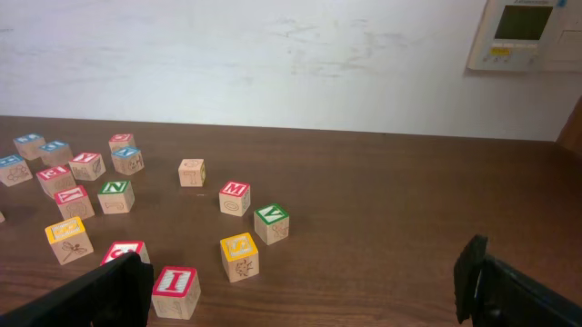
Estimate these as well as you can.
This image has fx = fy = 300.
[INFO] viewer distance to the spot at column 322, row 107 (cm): 60.3
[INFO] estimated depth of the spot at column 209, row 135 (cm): 57.6
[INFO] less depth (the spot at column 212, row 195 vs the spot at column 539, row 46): spot at column 212, row 195
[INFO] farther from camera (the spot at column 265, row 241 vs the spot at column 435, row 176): spot at column 435, row 176
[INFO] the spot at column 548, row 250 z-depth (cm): 34.4
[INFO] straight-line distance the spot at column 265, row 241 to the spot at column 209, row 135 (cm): 30.7
